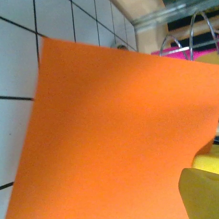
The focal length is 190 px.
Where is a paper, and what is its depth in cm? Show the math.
Pixel: (122, 135)
Edges: (27, 129), (194, 156)
Span in pixels = √((194 - 27)² + (156 - 129)²) = 169 px
Actual span ≈ 17.5 cm
Distance from the camera = focal length · actual span / span in pixels = 190 · 17.5 / 169 = 19.7 cm
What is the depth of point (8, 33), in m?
0.240
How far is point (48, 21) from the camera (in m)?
0.307
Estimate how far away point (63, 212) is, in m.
0.190
